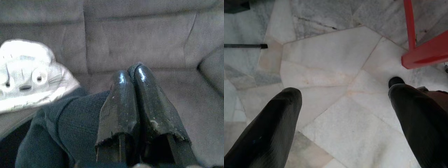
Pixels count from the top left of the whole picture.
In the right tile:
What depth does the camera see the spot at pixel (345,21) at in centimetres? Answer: 62.3 cm
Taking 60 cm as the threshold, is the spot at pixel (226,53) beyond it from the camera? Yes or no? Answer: yes
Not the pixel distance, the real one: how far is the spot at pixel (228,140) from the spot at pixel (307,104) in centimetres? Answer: 63.6 cm
